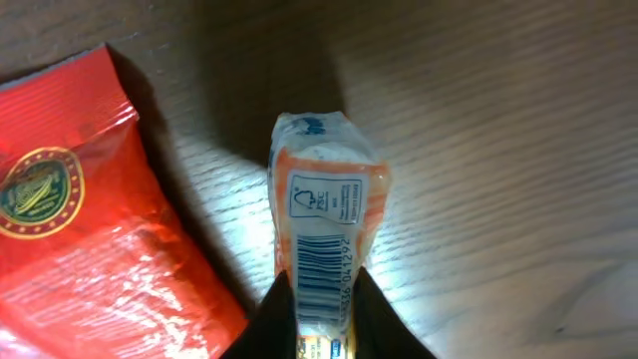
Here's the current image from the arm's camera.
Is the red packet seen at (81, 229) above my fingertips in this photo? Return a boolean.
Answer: True
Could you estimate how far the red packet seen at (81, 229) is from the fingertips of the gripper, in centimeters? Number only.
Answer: 7.4
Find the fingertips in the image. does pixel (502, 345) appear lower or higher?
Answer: Lower
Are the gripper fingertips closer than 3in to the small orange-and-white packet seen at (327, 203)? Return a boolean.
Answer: True
